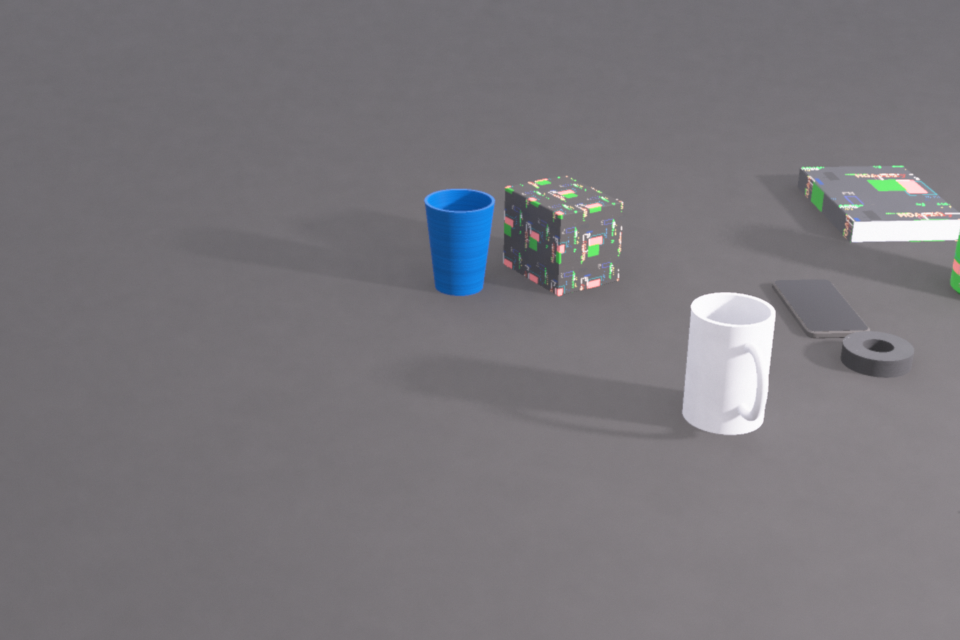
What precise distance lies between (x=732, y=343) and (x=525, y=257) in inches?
16.50

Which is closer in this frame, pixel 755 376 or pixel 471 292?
pixel 755 376

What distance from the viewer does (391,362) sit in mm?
1391

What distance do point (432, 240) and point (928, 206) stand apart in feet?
2.238

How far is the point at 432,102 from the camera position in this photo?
2299mm

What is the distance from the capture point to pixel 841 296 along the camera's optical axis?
1.543m

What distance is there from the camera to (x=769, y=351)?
125.0 centimetres

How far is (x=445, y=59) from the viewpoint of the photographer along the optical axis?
257.7 cm

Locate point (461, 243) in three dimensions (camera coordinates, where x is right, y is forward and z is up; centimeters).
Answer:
(-2.1, 151.5, 8.6)

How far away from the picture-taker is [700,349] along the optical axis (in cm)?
124.4

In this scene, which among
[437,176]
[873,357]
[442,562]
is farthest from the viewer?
[437,176]

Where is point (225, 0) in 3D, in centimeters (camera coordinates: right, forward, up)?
(-57.5, 305.4, 72.1)

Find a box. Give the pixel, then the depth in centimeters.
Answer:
[562,234], 152.3 centimeters

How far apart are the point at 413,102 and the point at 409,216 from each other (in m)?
0.561

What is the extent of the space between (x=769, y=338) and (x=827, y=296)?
0.332 m

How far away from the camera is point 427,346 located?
1.427 meters

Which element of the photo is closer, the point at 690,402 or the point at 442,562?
the point at 442,562

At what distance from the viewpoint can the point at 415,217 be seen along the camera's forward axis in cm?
178.4
